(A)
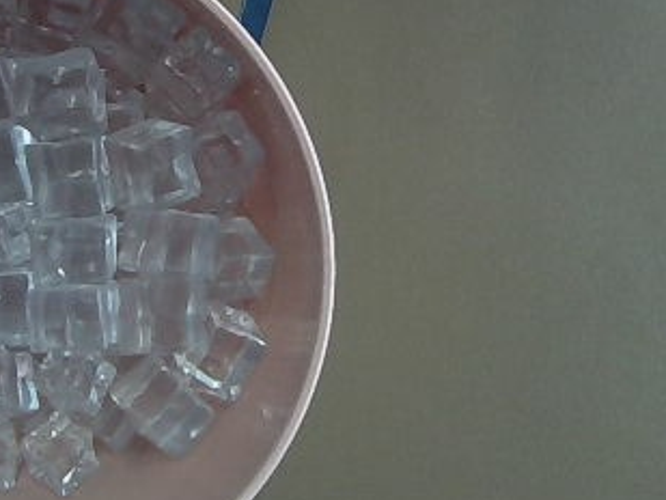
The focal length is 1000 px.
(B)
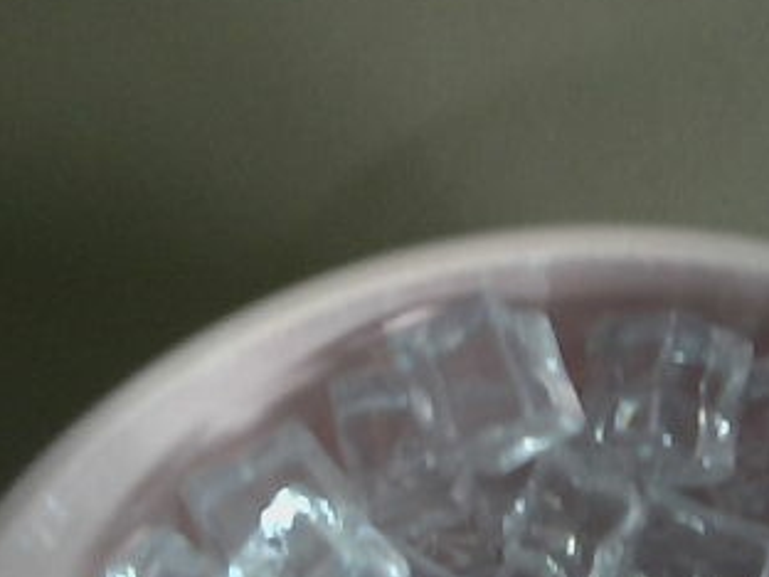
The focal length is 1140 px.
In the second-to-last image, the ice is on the left.
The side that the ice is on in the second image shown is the right.
